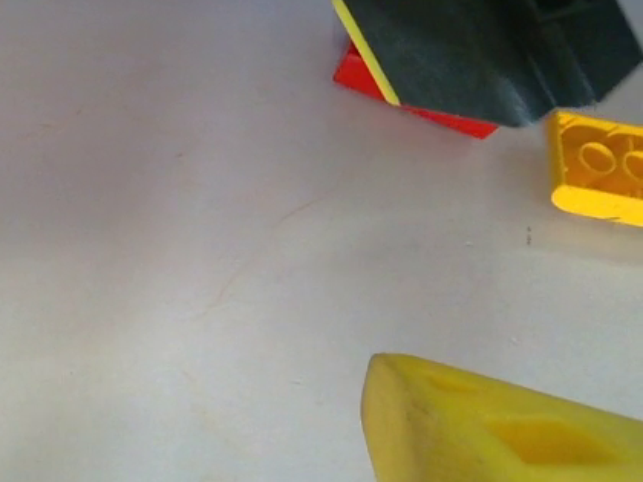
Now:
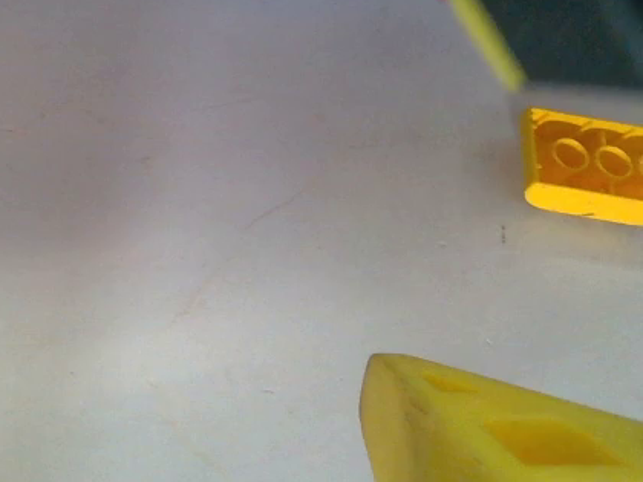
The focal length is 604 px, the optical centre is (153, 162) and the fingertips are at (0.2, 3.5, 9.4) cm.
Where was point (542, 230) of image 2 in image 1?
[568, 233]
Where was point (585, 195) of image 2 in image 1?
[611, 199]
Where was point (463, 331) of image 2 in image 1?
[489, 329]
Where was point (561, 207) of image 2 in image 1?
[587, 210]
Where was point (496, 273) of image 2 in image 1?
[522, 273]
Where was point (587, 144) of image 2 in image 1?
[614, 148]
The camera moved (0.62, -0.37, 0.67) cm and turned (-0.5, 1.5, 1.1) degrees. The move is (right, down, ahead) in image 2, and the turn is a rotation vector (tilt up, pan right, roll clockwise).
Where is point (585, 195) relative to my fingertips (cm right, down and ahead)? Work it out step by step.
In image 1: (611, 199)
Lens distortion: too large to triangulate
Depth by eye ≈ 20.9 cm
Right of the camera ≈ 15.1 cm
Down from the camera ≈ 1.2 cm
From the fingertips = (right, down, depth) - fingertips = (15.1, 1.2, 20.9) - (0.2, 3.5, 9.4) = (14.9, -2.3, 11.5) cm
Would the fingertips close on that exact spot? no
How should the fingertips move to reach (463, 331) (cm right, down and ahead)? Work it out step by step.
In image 1: (489, 329)
Lens distortion: small
With the camera's turn undone = (489, 329) rotated by (0.5, -1.5, -1.1) degrees = (471, 315)
Disparity in y = 315 - 331 = -16 px
Pixels from centre = 315 - 162 = 153 px
Depth = (focal length × move down - pixels from centre × move ahead) / disparity = (604 × (-0.37) - 153 × 0.67) / (-16) = (-223.48 - 102.51) / (-16) = -325.99 / (-16) = 20.4 cm
Right of the camera ≈ 10.6 cm
Down from the camera ≈ 5.8 cm
From the fingertips = (right, down, depth) - fingertips = (10.6, 5.8, 20.4) - (0.2, 3.5, 9.4) = (10.4, 2.3, 11.0) cm
Would the fingertips close on that exact spot? no
